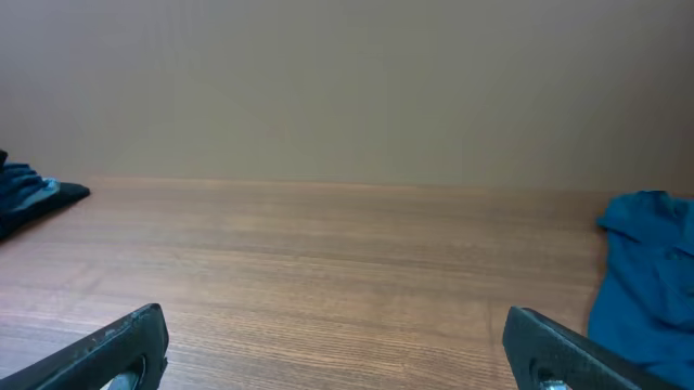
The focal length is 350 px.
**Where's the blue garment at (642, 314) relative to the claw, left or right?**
Right

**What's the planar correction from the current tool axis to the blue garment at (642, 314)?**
Right by 27 cm, down by 16 cm

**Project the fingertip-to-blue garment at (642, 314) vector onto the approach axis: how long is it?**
17 cm

